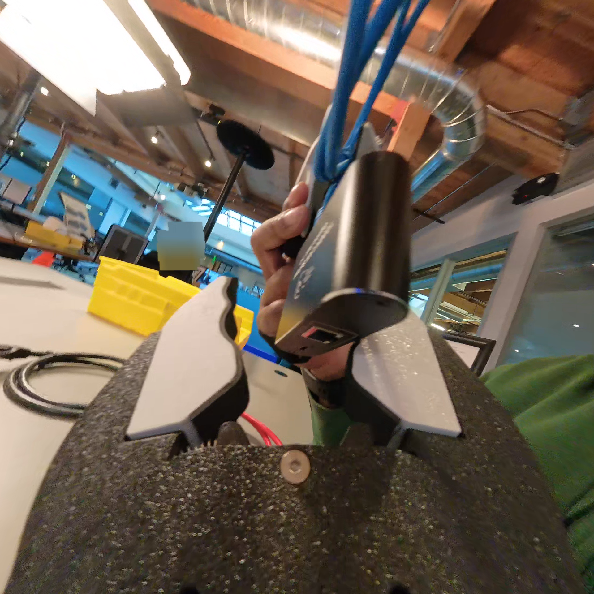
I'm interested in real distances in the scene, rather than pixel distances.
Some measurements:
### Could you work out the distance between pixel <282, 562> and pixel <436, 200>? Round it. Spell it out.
Four hundred fifty-six centimetres.

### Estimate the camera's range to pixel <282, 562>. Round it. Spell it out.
Four centimetres.

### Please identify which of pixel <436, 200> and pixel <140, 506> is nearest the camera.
Pixel <140, 506>.

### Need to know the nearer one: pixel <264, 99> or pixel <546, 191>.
Pixel <546, 191>.

